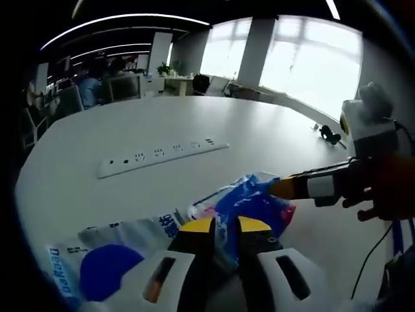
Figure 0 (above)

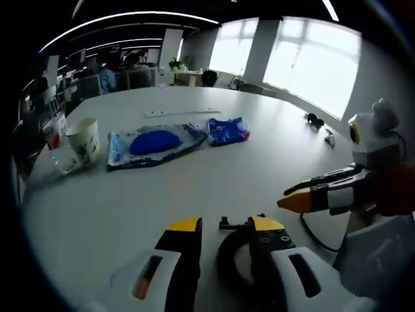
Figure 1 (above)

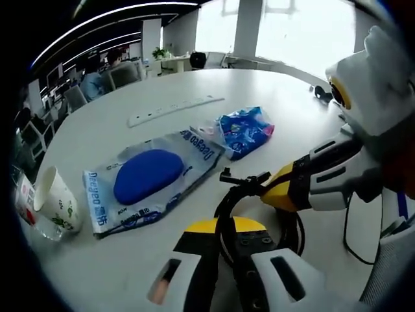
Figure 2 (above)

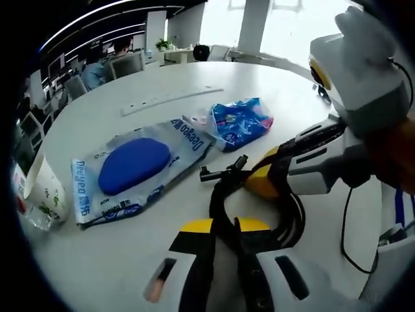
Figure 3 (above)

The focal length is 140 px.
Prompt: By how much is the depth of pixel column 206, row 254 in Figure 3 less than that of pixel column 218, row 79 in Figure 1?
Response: 82.3 inches.

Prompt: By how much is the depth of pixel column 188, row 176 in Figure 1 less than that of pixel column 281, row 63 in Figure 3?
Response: 61.7 inches.

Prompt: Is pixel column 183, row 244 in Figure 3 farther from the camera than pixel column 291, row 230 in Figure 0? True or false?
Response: False.

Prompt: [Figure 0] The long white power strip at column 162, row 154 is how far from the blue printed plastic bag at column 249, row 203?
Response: Around 7.6 inches.

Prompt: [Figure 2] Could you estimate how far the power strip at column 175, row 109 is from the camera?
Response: Around 13.2 inches.

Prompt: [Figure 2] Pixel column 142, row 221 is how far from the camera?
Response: Around 5.1 inches.

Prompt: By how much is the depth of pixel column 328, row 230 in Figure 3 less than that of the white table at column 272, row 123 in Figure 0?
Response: 19.5 inches.

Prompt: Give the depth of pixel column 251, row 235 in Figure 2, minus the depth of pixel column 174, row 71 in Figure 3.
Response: -18.4 inches.

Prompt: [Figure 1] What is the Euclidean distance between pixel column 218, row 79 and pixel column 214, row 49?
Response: Around 97.5 inches.

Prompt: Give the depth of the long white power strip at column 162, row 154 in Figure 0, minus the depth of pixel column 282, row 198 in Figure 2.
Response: 5.7 inches.

